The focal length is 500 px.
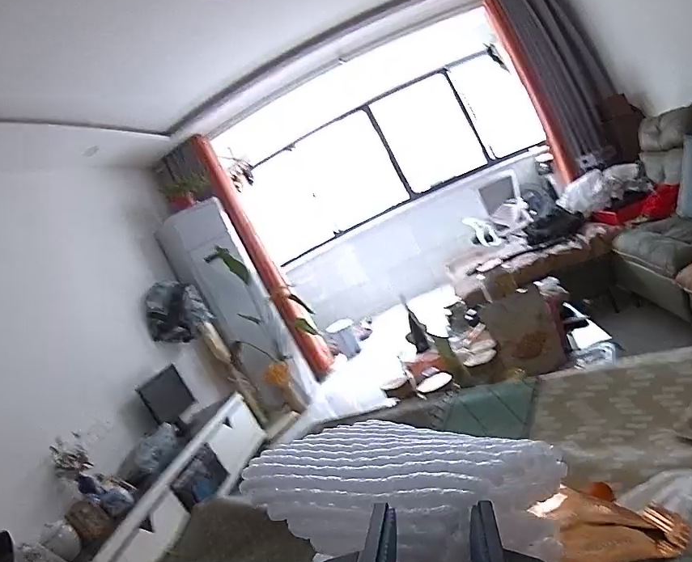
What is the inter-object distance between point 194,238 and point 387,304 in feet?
7.021

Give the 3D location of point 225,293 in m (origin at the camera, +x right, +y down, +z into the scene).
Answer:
(-0.859, 0.063, 3.492)

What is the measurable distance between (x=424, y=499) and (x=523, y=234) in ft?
10.472

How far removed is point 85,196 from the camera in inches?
120.46

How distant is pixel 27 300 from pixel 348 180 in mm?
3426

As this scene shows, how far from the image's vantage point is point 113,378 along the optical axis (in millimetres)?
2579

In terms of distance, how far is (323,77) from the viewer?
12.713ft

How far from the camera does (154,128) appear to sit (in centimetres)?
346.3

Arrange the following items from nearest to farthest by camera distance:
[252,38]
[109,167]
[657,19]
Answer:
[657,19], [252,38], [109,167]

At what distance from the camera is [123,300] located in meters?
2.999

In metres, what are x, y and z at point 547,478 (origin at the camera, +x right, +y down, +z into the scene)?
(0.059, 0.057, 0.129)

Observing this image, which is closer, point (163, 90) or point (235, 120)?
point (163, 90)

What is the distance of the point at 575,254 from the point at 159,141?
3069mm

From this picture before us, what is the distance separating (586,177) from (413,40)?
1.984 meters

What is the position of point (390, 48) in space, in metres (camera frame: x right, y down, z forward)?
(0.289, -1.974, 3.847)

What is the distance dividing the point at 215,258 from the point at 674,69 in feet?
10.504

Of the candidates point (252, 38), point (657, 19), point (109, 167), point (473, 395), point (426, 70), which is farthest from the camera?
point (426, 70)

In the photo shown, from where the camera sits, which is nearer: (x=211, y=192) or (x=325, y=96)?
(x=211, y=192)

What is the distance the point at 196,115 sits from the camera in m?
3.587

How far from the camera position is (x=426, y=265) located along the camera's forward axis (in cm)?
486.7

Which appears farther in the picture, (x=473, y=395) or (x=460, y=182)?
(x=460, y=182)

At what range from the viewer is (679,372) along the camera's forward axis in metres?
0.285

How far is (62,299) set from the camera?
2.497 metres
